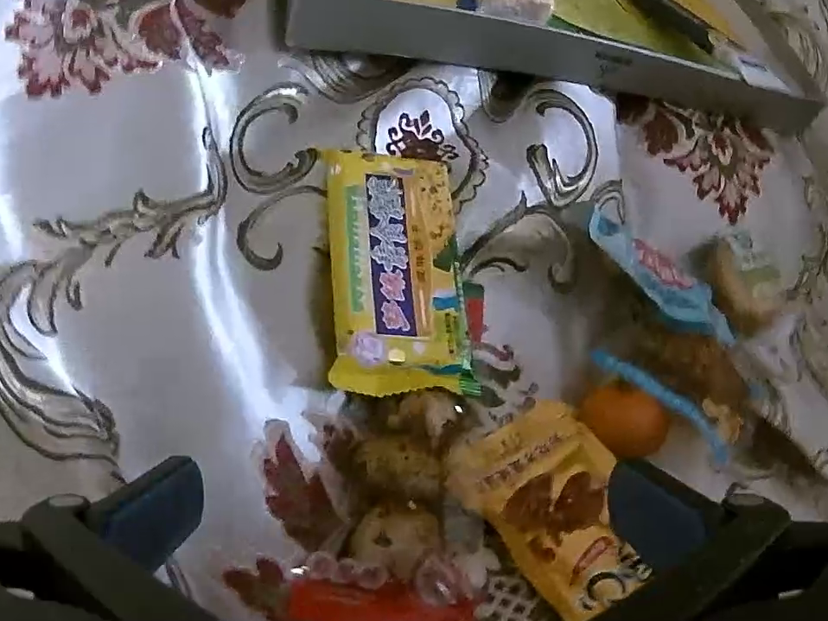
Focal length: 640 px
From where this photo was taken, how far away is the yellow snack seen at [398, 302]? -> 23.7 cm
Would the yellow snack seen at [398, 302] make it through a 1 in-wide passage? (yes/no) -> no
